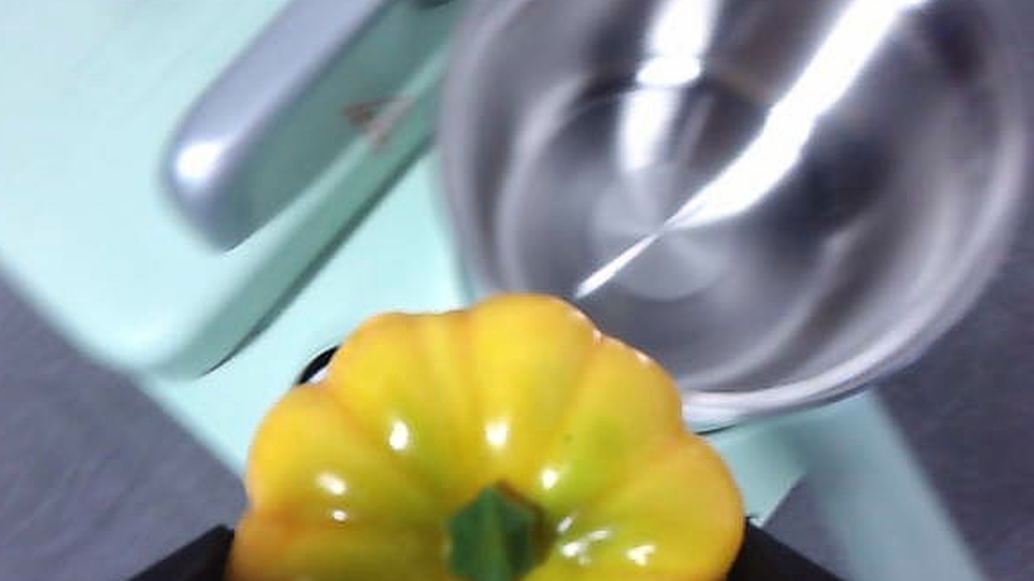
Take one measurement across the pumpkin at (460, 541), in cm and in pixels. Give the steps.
Physical size ≈ 6.5 cm
Opposite edges: (235, 541), (739, 541)
Size in the image = 739 - 235 = 504 px
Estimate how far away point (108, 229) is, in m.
0.272
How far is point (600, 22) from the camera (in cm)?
25.9
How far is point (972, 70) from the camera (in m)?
0.214
